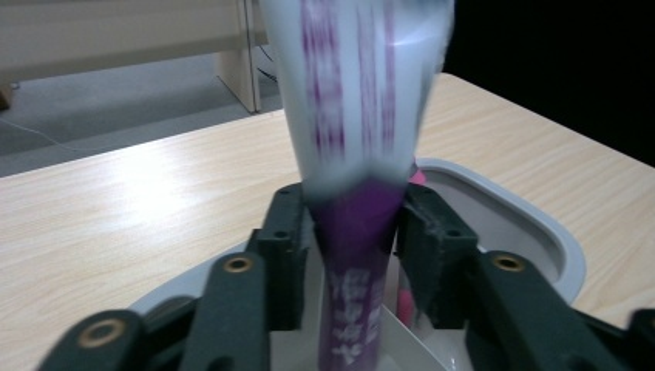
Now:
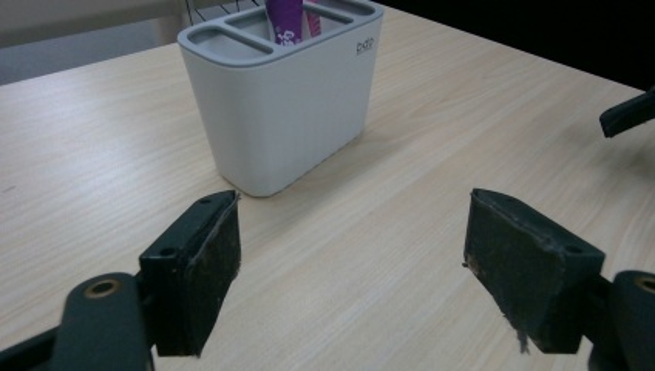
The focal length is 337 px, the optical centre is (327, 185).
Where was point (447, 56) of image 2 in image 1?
[581, 189]
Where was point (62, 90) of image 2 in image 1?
[35, 204]
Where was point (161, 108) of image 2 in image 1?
[150, 263]
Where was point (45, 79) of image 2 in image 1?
[25, 180]
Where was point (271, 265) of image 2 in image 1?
out of view
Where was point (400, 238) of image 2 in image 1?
out of view
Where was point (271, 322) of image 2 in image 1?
out of view
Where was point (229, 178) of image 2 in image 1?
out of view
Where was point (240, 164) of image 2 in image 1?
out of view
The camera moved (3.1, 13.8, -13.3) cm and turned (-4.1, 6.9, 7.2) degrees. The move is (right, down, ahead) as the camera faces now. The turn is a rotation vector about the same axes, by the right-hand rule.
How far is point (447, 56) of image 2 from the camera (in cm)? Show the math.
In image 1: (581, 189)
Lens distortion: small
Corrected for the turn = (581, 189) rotated by (4.1, -6.9, -7.2) degrees = (521, 138)
Shift in y = 138 − 56 = 82 px
Pixels from centre = 138 − 185 = -47 px
Depth = (focal length × move down − pixels from centre × move ahead) ÷ shift = (337 × 13.8 − (-47) × (-13.3)) ÷ 82 = (4650.6 − 625.1) ÷ 82 = 4025.5 ÷ 82 = 49.1 cm
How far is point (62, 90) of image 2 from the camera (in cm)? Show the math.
In image 1: (35, 204)
Lens distortion: small
Corrected for the turn = (35, 204) rotated by (4.1, -6.9, -7.2) degrees = (-39, 224)
Shift in y = 224 − 90 = 134 px
Pixels from centre = 224 − 185 = 39 px
Depth = (focal length × move down − pixels from centre × move ahead) ÷ shift = (337 × 13.8 − 39 × (-13.3)) ÷ 134 = (4650.6 − (-518.7)) ÷ 134 = 5169.3 ÷ 134 = 38.6 cm
